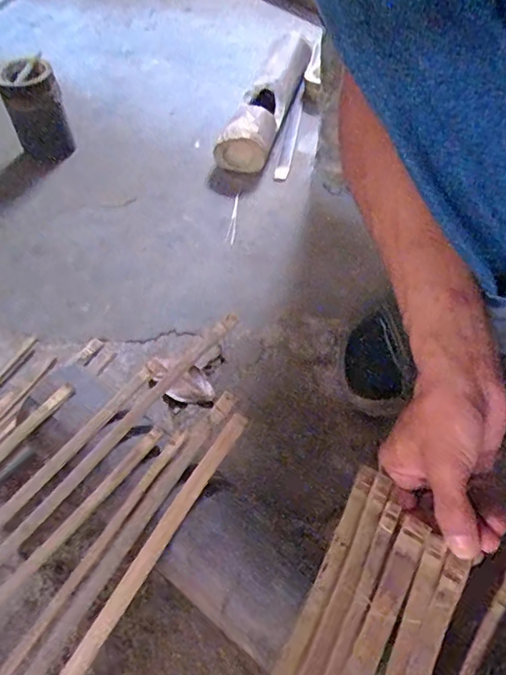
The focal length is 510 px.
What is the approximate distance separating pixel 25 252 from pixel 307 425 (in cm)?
41.2

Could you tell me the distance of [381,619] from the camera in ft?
0.966

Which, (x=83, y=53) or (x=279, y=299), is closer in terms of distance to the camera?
(x=279, y=299)

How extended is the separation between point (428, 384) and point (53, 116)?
2.077 ft

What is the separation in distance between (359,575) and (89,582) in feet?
0.561

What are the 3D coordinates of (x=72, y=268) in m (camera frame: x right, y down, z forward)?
(-0.218, -0.083, 0.618)

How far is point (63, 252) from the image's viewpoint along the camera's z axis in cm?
64.1

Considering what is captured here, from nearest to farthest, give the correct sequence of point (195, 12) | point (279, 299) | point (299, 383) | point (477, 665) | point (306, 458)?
point (477, 665), point (306, 458), point (299, 383), point (279, 299), point (195, 12)

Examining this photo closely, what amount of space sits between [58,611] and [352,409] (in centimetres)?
27.8

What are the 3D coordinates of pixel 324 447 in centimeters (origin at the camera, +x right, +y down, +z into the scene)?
(6.3, 9.5, 44.6)

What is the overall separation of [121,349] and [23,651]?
0.283 metres

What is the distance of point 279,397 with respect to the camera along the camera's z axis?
486 mm

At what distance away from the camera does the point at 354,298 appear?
54.2 centimetres

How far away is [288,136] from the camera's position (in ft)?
2.426

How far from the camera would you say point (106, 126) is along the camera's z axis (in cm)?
77.7

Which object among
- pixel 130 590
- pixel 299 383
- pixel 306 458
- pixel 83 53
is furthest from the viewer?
pixel 83 53

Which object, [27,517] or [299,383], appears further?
[299,383]

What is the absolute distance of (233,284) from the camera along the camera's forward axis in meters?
0.580

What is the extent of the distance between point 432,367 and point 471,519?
0.307ft

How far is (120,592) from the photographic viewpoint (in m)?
0.323

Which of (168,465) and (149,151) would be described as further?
(149,151)

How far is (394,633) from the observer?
0.290 metres

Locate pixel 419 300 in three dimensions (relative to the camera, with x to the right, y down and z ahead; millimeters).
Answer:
(112, -25, 344)
